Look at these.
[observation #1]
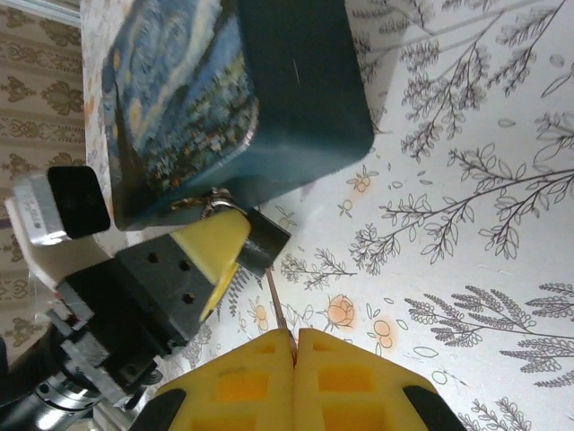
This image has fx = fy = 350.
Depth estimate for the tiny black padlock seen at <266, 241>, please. Approximately 19.8 cm
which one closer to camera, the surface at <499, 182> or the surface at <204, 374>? The surface at <204, 374>
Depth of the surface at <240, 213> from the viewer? Approximately 19.6 cm
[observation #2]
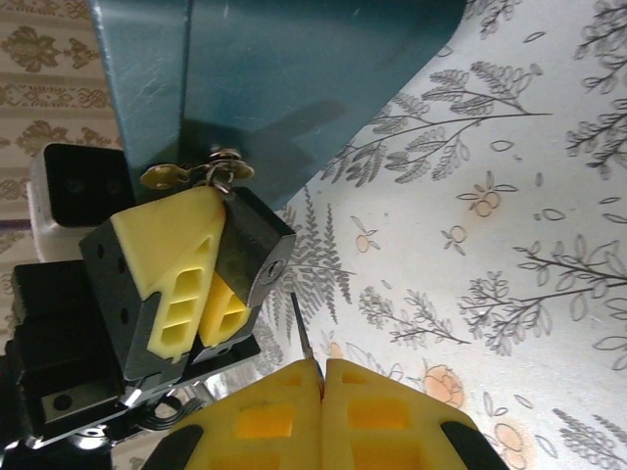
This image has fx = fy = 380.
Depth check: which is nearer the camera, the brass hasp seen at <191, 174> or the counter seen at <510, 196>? The counter
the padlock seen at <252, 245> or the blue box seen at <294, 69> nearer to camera The blue box
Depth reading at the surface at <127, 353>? Approximately 12.8 cm
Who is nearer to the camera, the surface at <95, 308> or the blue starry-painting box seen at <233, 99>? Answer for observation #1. The blue starry-painting box seen at <233, 99>
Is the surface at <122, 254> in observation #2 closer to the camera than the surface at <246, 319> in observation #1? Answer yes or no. Yes
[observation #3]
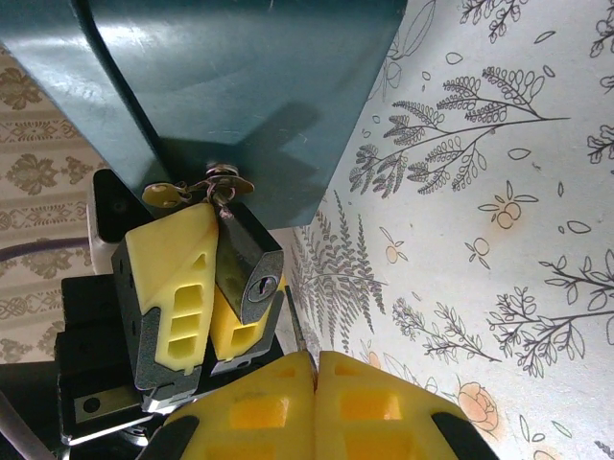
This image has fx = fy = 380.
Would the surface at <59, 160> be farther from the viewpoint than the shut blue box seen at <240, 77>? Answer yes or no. Yes
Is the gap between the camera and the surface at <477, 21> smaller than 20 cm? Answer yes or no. Yes
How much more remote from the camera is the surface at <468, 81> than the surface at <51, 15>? Approximately 5.2 cm
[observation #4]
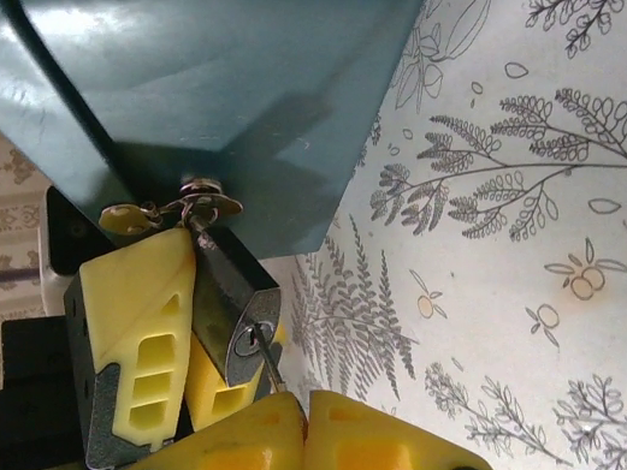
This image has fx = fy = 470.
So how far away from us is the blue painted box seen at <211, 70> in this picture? Approximately 7.3 cm
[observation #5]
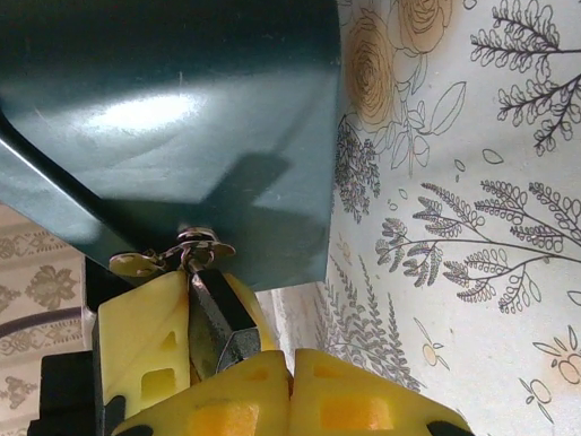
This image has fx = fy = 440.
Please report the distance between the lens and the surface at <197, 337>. Approximately 12.7 cm
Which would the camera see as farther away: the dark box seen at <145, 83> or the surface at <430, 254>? The surface at <430, 254>
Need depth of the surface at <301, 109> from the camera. Approximately 8.7 cm
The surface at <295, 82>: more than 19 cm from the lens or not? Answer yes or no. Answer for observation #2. No
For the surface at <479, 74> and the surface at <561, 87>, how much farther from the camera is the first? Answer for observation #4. Approximately 2.1 cm
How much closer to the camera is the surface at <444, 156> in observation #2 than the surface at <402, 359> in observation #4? 5.7 cm
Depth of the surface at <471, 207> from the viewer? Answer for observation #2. Approximately 11.8 cm
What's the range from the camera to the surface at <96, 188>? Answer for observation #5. Approximately 9.8 cm
